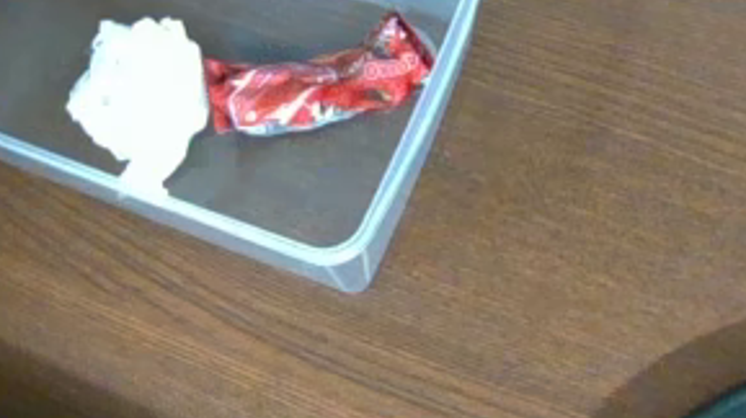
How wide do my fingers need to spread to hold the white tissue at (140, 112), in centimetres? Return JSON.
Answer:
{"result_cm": 7.3}
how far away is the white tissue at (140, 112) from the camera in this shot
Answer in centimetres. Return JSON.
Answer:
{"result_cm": 44.3}
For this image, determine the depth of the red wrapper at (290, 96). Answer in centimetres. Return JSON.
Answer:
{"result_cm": 43.2}
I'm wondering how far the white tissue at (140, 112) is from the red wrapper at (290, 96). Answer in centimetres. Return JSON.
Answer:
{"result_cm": 8.1}
